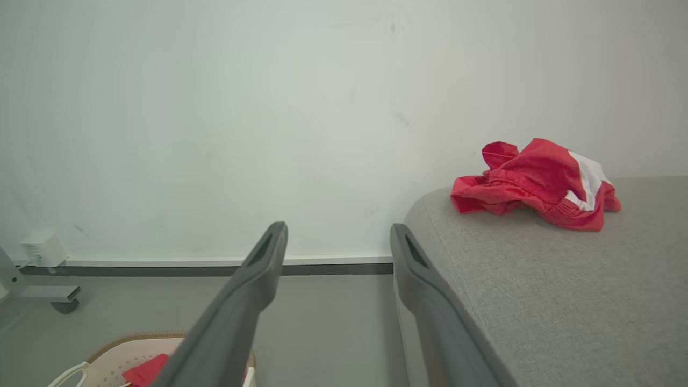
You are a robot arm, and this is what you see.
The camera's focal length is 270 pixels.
- Next, the distance between the point at (548, 190) and the wall seen at (339, 227).
A: 27.7 inches
B: 18.1 inches
- B
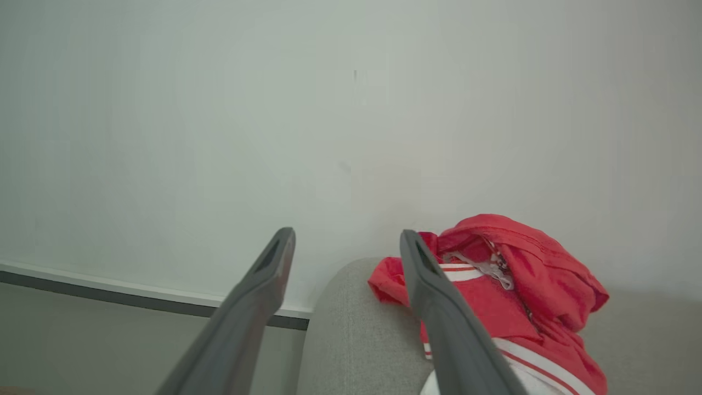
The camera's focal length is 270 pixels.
- Next, the distance between the large grey woven-fabric sofa seat seen at (351, 339) and the point at (580, 204).
A: 40.2 inches
B: 21.9 inches
C: 74.1 inches
- B
